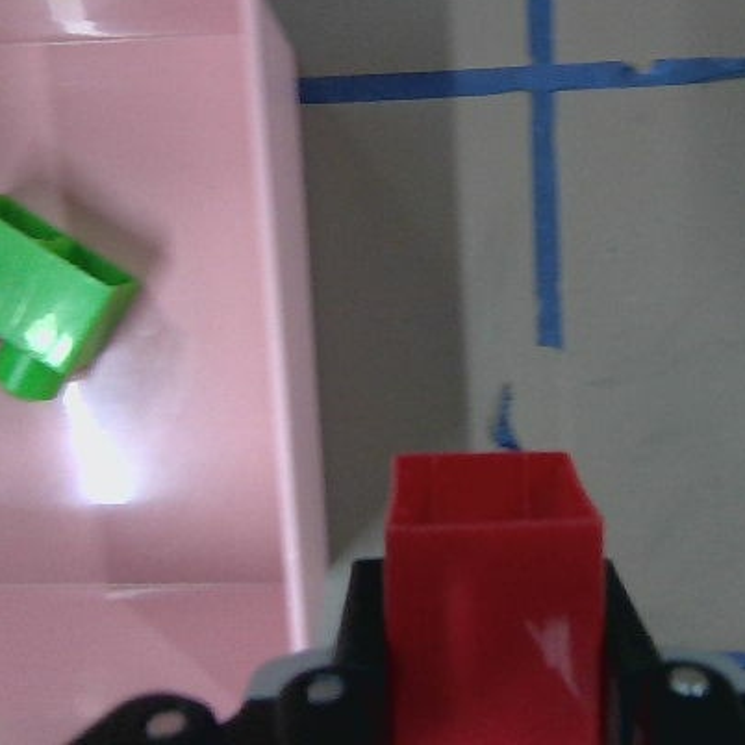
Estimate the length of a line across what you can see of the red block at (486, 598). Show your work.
Real size ≈ 3.2 cm
Endpoints: (384, 598), (605, 598)
Apparent size = 605 − 384 = 221 px
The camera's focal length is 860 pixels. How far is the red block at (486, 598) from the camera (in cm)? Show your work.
Distance from the camera = focal length × real size ÷ apparent size = 860 × 3.2 ÷ 221 = 12.5 cm
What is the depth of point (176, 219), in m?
0.33
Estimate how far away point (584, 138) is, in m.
0.33
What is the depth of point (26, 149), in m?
0.33
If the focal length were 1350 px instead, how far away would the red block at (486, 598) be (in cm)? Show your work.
Distance from the camera = focal length × real size ÷ apparent size = 1350 × 3.2 ÷ 221 = 19.5 cm
